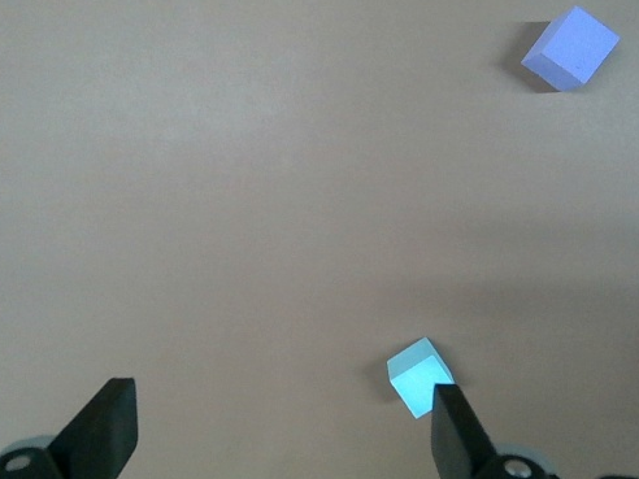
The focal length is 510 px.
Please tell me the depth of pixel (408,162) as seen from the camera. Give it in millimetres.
624
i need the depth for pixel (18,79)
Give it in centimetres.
63.5
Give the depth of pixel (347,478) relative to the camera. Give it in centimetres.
70.8
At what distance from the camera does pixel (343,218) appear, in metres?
0.642
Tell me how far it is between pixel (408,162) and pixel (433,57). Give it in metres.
0.130
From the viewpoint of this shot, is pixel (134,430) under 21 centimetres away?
yes
